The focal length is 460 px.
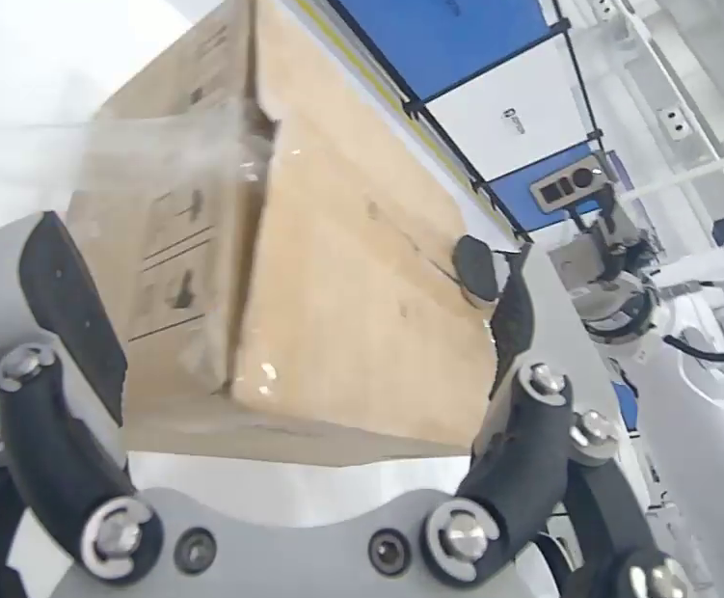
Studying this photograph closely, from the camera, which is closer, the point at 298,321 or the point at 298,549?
the point at 298,549

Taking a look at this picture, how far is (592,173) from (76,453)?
1.449ft

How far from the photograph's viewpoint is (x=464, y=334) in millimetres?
351

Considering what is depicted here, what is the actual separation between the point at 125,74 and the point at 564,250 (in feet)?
1.283

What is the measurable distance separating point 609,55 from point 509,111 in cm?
245.0

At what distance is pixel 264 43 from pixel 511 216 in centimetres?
496.2

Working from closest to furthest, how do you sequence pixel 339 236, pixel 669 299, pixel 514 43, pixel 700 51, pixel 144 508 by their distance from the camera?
1. pixel 144 508
2. pixel 339 236
3. pixel 669 299
4. pixel 514 43
5. pixel 700 51

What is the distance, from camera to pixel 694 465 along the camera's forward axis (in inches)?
18.02

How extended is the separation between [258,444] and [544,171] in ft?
15.040

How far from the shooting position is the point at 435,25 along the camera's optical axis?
2728mm

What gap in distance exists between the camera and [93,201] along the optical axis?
25.3cm

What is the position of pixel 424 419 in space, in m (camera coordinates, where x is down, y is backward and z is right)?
(0.065, -0.271, 0.033)

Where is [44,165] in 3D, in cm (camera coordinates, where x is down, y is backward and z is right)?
(-8.4, -26.1, -20.4)

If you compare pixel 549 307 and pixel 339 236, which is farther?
pixel 339 236

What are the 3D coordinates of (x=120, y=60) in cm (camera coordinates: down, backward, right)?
(-20.3, -34.3, -20.5)

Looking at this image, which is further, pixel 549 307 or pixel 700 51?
pixel 700 51

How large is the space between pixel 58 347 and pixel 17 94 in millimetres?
290

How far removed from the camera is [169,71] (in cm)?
25.8

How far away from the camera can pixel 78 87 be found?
0.988ft

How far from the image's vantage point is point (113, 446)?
0.082 meters

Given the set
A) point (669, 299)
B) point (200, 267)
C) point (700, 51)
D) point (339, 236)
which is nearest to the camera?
point (200, 267)

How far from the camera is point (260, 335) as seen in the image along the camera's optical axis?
17.0cm

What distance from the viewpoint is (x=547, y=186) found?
0.437m
